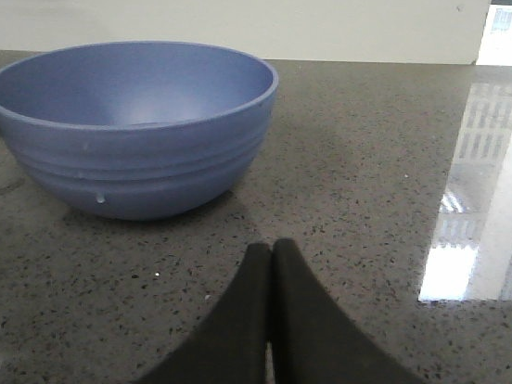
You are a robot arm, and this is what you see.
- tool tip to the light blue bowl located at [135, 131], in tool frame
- To get to the light blue bowl located at [135, 131]: 0.056 m left, 0.014 m up and 0.077 m forward.
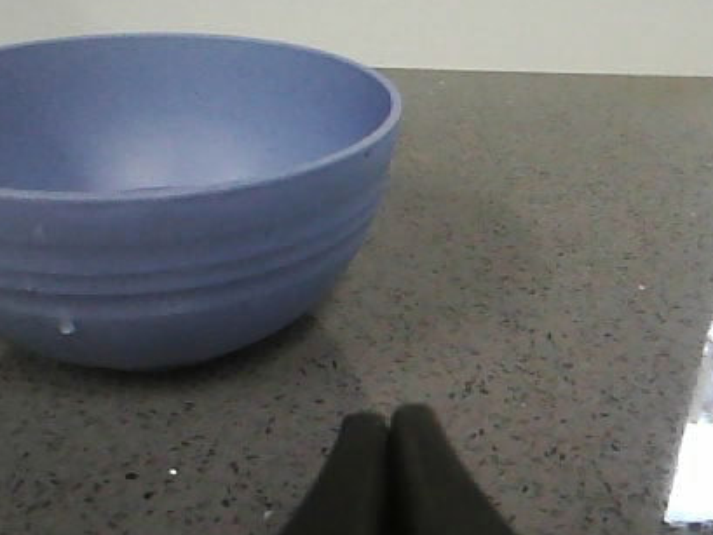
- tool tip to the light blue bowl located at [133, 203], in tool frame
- To get to the light blue bowl located at [133, 203]: 0.056 m left, 0.014 m up and 0.077 m forward.
